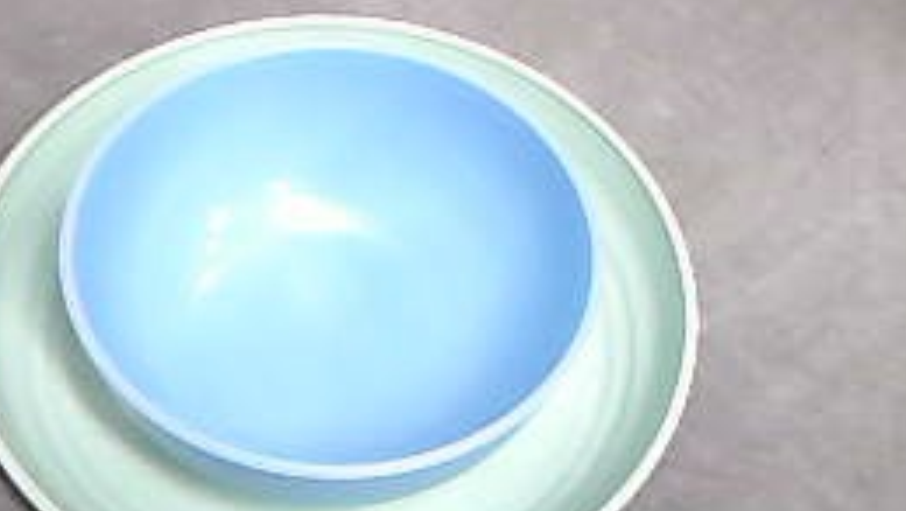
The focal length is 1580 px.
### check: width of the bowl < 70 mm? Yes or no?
No

